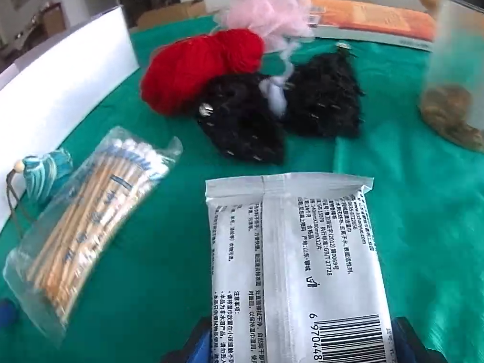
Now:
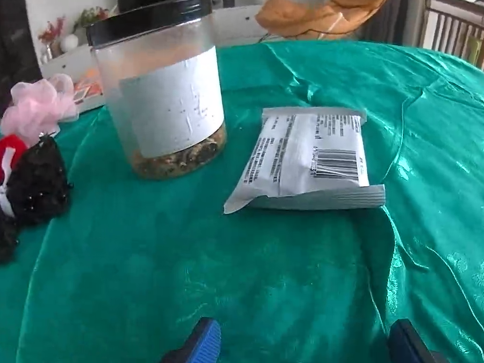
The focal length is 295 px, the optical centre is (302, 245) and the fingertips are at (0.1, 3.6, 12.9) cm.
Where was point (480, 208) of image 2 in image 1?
out of view
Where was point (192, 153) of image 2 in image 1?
out of view
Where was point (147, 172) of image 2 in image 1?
[454, 135]
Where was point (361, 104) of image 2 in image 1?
out of view
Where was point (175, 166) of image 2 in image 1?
[483, 143]
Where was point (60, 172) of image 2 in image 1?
[357, 92]
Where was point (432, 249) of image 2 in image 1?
out of view
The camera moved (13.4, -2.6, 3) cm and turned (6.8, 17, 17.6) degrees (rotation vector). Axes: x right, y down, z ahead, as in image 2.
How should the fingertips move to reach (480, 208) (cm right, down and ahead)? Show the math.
In image 1: out of view, so can't triangulate
Estimated depth ≈ 17.6 cm
Right of the camera ≈ 12.3 cm
Down from the camera ≈ -2.6 cm
Offset = (right, down, depth) - fingertips = (12.3, -2.6, 17.6) - (0.1, 3.6, 12.9) = (12.2, -6.2, 4.7) cm
Would closing now pinch that exact spot? no
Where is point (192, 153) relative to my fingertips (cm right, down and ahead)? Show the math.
In image 1: out of view, so can't triangulate
Estimated depth ≈ 18.2 cm
Right of the camera ≈ -7.4 cm
Down from the camera ≈ -6.2 cm
Offset = (right, down, depth) - fingertips = (-7.4, -6.2, 18.2) - (0.1, 3.6, 12.9) = (-7.5, -9.8, 5.3) cm
Would closing now pinch that exact spot? no
